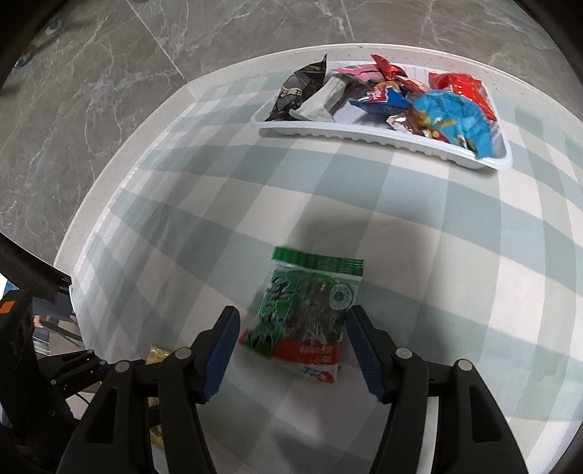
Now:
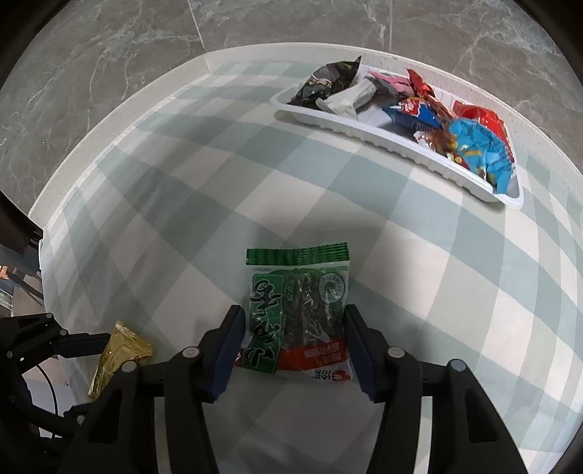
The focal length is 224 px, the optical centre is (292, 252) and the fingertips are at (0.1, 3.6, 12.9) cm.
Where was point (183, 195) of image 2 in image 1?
[191, 224]
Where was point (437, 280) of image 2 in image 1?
[430, 260]
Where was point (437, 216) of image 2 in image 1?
[424, 196]
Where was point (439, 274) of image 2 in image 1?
[431, 253]
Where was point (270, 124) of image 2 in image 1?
[256, 143]
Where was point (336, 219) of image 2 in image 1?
[324, 220]
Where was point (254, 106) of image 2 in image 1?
[241, 127]
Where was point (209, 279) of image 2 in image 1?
[223, 294]
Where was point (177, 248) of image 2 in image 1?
[192, 272]
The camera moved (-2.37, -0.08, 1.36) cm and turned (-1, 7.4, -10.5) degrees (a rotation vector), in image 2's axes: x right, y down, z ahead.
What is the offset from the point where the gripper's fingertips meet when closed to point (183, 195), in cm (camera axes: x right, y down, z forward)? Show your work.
Same point in image 1: (191, 224)
Lens distortion: too large to triangulate
Estimated depth ≈ 18.8 cm
Right of the camera ≈ -10.2 cm
Down from the camera ≈ -5.4 cm
From the fingertips = (right, down, depth) − fingertips = (-10.2, -5.4, 18.8) − (0.1, 3.6, 12.9) = (-10.3, -9.0, 5.9) cm
Is that point where the fingertips would close? no
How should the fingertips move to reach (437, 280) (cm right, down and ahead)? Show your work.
Same point in image 1: (430, 260)
Lens distortion: too large to triangulate
Estimated depth ≈ 12.4 cm
Right of the camera ≈ 9.5 cm
Down from the camera ≈ 1.9 cm
From the fingertips = (right, down, depth) − fingertips = (9.5, 1.9, 12.4) − (0.1, 3.6, 12.9) = (9.4, -1.7, -0.5) cm
Is that point where the fingertips would close? no
